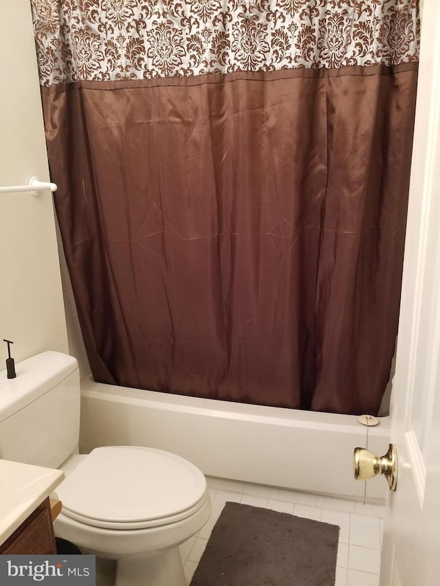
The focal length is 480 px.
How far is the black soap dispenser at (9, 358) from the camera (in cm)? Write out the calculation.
Endpoints: (7, 339), (12, 379)
Real span ≈ 12.3 cm
Span in the image = sqrt((12 - 7)^2 + (379 - 339)^2) = 40 px
Distance from the camera = focal length * real span / span in the image = 480 * 12.3 / 40 = 147.6 cm
